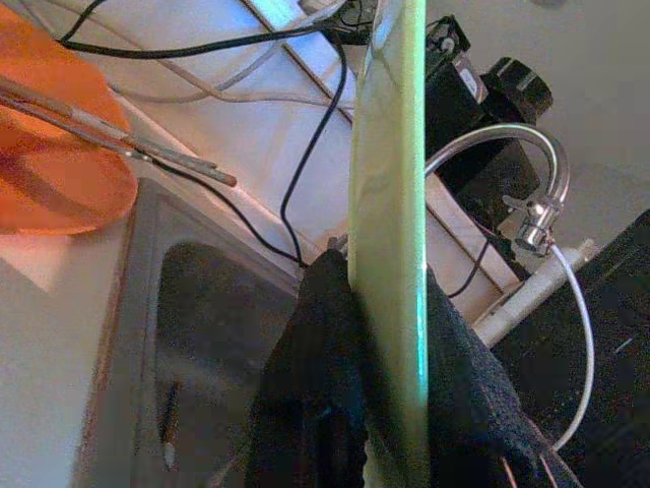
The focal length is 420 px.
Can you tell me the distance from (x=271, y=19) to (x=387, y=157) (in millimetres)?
425

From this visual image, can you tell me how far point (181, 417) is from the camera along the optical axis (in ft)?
1.55

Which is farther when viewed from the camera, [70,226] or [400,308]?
[70,226]

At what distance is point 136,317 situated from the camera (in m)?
0.26

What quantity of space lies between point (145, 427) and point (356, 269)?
0.594ft

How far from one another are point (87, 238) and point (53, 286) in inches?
2.47

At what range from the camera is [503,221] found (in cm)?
73.2

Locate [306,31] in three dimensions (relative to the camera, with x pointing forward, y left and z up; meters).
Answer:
(0.428, 0.021, 0.227)

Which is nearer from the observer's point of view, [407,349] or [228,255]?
[407,349]

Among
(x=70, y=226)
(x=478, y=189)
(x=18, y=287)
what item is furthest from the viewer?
(x=478, y=189)

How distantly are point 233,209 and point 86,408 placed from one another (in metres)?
0.36

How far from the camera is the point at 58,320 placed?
0.712ft

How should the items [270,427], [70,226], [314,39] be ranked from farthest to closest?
[314,39]
[70,226]
[270,427]

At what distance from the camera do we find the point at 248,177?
0.53 meters

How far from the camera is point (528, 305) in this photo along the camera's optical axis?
0.66 m

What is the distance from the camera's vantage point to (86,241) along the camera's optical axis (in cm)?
28.3

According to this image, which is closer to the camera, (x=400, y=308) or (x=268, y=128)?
(x=400, y=308)

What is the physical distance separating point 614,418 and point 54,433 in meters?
0.61

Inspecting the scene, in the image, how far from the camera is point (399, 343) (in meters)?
0.06

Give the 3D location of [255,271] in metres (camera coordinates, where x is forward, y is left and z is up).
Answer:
(0.496, 0.085, -0.030)

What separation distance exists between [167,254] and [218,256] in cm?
9.9

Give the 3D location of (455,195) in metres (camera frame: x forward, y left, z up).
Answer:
(0.669, -0.211, 0.084)

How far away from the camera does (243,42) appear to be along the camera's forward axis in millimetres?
385
